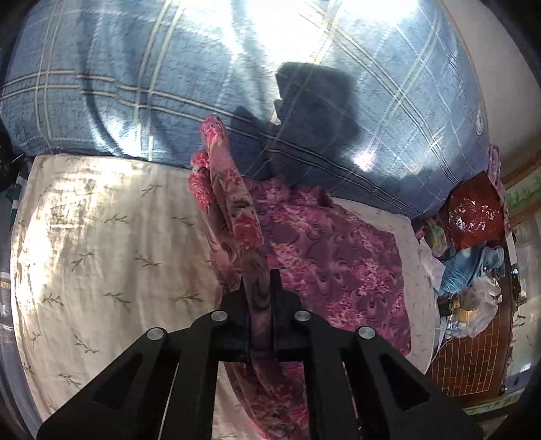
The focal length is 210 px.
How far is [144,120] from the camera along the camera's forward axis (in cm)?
16.9

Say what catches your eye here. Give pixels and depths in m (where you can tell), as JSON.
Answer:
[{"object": "floral garment", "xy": [321, 264], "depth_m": 0.237}, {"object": "blue plaid blanket", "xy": [101, 84]}]

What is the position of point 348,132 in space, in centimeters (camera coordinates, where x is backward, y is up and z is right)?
(-24.0, 11.8, 11.5)

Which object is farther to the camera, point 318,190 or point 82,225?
point 318,190

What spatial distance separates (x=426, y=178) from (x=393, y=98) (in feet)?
0.82

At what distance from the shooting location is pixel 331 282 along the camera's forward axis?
9.20 inches

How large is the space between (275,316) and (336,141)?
240 mm

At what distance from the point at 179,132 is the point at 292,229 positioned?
6.46 inches

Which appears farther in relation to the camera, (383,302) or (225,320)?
(383,302)

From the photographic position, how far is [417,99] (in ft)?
0.68

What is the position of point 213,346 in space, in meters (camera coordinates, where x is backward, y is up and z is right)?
(-0.065, -0.045, -0.017)

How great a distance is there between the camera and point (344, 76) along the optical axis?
7.08 inches

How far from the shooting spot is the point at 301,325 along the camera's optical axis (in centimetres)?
7.4

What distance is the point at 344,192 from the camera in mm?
341

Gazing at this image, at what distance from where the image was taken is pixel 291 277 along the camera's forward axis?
0.682 ft

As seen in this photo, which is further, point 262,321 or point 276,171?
point 276,171

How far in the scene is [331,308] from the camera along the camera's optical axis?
218 mm

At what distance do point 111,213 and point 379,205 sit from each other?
46.2cm
